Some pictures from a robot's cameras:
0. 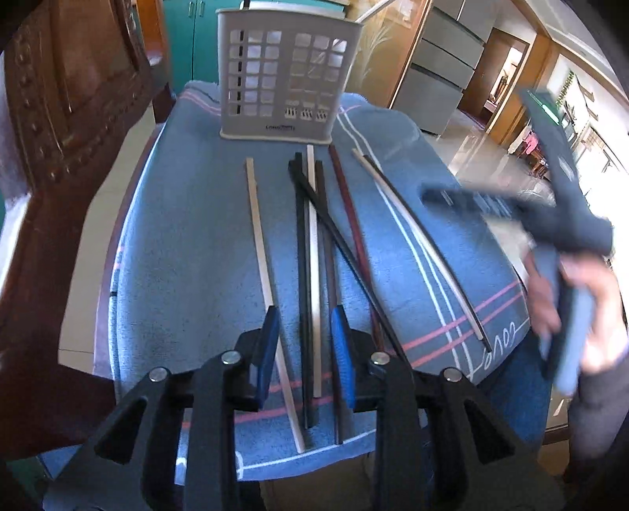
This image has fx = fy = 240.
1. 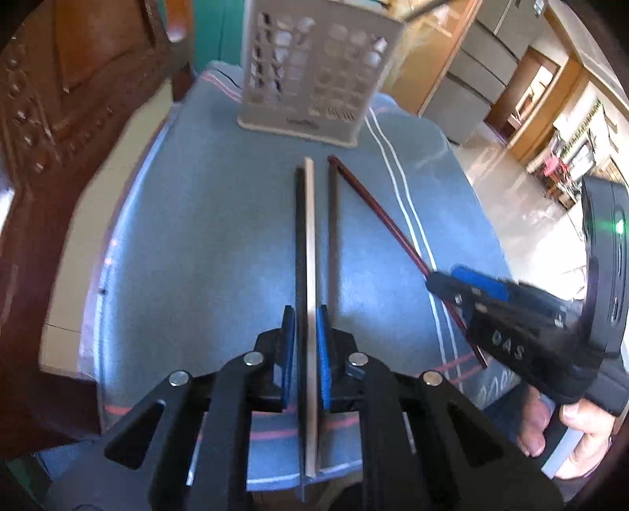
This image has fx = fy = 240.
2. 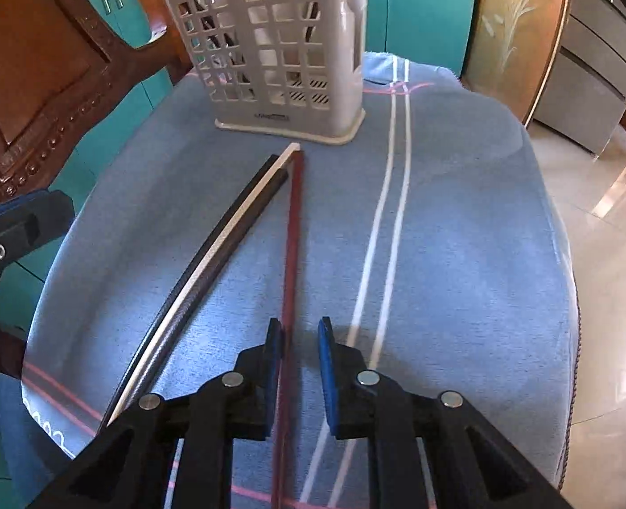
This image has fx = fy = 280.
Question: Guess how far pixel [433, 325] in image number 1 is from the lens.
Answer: 15.4 centimetres

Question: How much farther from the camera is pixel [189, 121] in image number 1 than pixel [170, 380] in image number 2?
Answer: 6.7 centimetres

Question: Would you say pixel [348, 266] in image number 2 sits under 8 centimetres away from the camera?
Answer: no

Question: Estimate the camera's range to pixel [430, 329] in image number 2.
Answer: 12.3 centimetres

